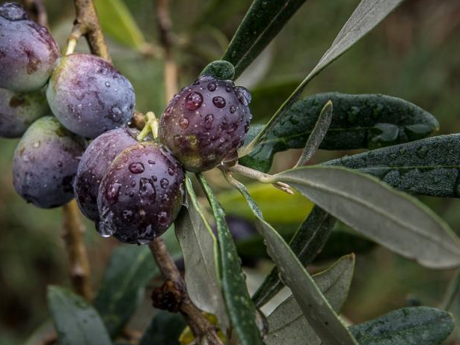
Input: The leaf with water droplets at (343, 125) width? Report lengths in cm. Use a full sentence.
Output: The estimated width of the leaf with water droplets at (343, 125) is 1.3cm.
